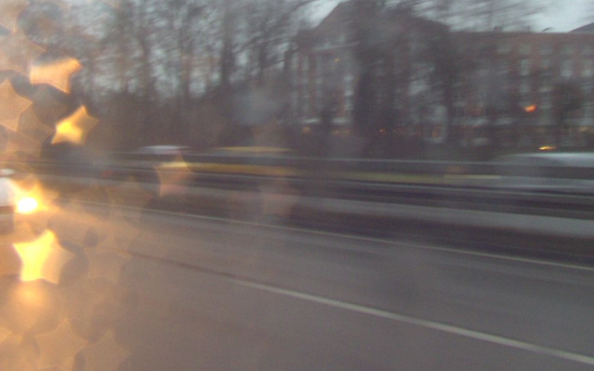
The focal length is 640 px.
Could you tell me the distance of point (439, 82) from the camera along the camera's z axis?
3568cm

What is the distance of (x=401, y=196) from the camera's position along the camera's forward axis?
10860mm

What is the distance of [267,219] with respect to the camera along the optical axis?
492 inches

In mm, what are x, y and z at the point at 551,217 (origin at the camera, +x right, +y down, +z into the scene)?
(3703, 444, 9371)

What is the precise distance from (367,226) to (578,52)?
28.0 meters

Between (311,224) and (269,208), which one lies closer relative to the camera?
(311,224)

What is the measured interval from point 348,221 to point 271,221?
5.43 ft

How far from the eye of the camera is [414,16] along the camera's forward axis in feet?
118

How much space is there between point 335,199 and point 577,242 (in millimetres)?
4231

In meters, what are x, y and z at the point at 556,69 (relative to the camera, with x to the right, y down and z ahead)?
(14.44, -6.31, 35.11)

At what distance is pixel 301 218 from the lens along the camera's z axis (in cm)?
1196

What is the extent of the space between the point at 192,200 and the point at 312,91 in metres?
31.8

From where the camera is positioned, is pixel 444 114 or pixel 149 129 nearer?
pixel 444 114

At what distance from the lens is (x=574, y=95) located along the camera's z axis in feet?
113

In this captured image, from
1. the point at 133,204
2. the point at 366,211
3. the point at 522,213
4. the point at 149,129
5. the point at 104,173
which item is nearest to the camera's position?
the point at 522,213

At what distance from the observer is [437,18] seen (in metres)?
34.5

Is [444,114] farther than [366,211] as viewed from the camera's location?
Yes

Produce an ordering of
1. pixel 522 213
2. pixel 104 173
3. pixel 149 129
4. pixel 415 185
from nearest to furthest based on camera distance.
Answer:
pixel 522 213
pixel 415 185
pixel 104 173
pixel 149 129

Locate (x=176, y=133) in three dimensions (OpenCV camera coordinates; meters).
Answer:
(-10.64, -4.47, 56.22)

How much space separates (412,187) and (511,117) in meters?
24.3

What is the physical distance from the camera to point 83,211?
1363cm

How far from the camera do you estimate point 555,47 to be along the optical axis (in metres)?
34.9

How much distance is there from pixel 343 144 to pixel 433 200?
2475 centimetres
